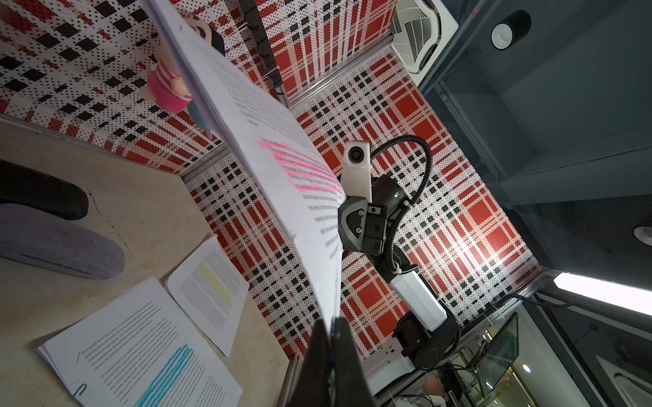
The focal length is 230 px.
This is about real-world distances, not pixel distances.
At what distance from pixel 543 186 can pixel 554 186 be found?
109mm

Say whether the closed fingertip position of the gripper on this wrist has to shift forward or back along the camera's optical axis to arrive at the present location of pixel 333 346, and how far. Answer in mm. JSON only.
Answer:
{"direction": "back", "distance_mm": 17}

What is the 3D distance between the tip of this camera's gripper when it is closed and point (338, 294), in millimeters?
14

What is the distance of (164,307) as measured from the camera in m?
0.445

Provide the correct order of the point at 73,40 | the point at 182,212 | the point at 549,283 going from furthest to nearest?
the point at 549,283 > the point at 182,212 > the point at 73,40

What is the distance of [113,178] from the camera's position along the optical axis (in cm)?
51.9

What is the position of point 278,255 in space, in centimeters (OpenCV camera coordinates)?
(-19.4, 19.4, 86.9)

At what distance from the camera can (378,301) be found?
2.767ft

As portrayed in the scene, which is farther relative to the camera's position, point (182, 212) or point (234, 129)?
point (182, 212)

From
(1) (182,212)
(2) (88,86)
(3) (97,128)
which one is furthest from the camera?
(1) (182,212)

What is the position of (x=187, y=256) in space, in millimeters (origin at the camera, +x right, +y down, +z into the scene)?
(-371, 136, 598)

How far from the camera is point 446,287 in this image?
843 mm

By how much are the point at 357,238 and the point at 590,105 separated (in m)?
3.018

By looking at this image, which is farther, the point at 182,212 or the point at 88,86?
the point at 182,212

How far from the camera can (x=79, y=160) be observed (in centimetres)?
46.5

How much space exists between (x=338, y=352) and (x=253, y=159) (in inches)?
2.57

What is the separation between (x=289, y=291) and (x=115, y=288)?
0.546 metres

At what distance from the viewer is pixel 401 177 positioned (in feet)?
2.879

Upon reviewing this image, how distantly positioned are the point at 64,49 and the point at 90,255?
0.335 metres

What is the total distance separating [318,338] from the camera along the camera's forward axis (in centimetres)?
8.1

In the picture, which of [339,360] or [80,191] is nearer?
[339,360]

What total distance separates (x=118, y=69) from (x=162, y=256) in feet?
1.231

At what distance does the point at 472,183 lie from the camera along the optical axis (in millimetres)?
872

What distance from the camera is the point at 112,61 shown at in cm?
44.4

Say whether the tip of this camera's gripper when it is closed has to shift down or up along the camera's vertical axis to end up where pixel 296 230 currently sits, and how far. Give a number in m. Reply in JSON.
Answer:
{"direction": "up", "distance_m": 0.041}

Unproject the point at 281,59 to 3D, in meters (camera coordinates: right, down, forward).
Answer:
(-0.144, -0.393, 0.675)

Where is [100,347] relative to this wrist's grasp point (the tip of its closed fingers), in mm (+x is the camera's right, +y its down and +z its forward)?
(-320, 139, 222)
